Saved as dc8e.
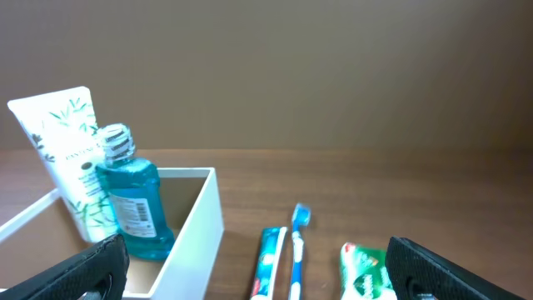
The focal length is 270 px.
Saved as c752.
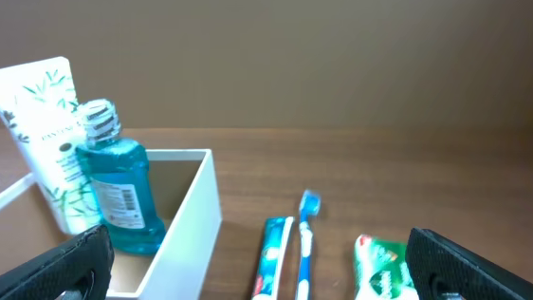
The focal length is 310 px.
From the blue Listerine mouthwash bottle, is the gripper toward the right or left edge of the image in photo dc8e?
right

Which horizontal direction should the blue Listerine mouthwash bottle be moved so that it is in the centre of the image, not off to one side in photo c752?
right

